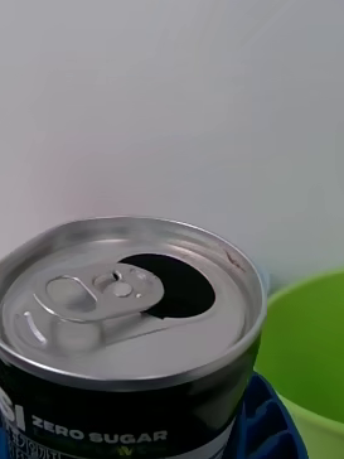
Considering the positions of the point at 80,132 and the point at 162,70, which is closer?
the point at 162,70

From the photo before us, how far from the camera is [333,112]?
0.340m

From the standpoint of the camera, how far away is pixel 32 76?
1.615ft

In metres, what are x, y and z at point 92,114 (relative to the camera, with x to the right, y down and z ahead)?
(-0.076, -0.110, 0.465)

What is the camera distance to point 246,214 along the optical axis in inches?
16.08

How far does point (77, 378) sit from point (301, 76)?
0.312m

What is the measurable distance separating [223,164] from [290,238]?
0.078 metres

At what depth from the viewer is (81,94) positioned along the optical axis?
0.463m

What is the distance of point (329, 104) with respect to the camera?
0.339 metres

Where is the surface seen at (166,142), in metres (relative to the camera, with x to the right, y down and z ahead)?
(-0.006, -0.075, 0.428)

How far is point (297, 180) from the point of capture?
37.3 centimetres

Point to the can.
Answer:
[128,366]

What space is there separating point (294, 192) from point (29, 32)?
30.0cm

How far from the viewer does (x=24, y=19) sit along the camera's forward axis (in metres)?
0.469

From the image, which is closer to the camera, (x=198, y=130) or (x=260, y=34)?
(x=260, y=34)

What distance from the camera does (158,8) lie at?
383mm

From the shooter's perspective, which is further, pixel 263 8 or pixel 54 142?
pixel 54 142

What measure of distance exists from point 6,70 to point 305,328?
0.394m
